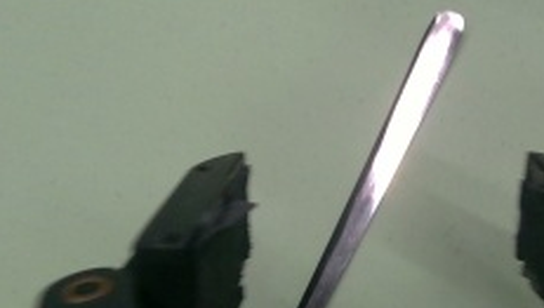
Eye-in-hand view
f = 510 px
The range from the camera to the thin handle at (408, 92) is 145 mm.
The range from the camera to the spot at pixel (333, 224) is 141 mm.
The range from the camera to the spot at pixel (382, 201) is 138 mm.
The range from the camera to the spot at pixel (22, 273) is 173 mm.
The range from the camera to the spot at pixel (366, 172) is 142 mm.
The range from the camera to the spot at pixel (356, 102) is 150 mm.
